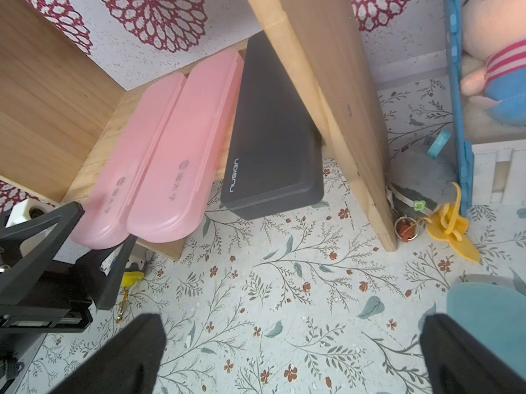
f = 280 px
which way to nudge the arm for the pink pencil case near [166, 215], left or right left
How far does the TCP still need to travel forward to reach the level of the pink pencil case near [166, 215] (centimeters)? 12.1
